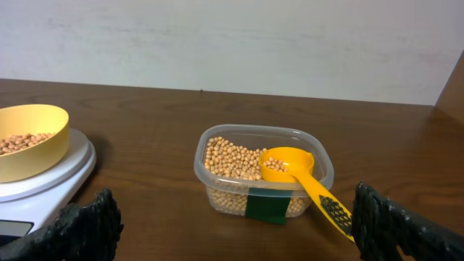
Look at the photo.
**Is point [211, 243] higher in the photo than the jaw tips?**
No.

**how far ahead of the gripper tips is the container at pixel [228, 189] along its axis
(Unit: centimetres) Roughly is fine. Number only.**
12

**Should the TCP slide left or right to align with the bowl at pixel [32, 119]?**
left

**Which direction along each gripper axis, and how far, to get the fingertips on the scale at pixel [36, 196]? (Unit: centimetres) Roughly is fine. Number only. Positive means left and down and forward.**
(+22, +11, +14)

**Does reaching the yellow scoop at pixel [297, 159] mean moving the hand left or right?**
right

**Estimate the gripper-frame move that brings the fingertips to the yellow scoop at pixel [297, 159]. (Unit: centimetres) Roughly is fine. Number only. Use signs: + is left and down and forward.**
(-8, +9, +18)

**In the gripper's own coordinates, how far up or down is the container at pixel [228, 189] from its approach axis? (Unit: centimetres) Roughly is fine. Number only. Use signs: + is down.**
+9

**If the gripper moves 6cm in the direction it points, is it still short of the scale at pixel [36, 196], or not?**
Yes.

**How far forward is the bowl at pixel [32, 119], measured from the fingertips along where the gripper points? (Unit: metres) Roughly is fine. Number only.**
0.22

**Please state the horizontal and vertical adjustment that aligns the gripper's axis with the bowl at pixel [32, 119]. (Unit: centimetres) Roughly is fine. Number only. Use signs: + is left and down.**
(+27, +5)

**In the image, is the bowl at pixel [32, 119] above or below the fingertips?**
Above.

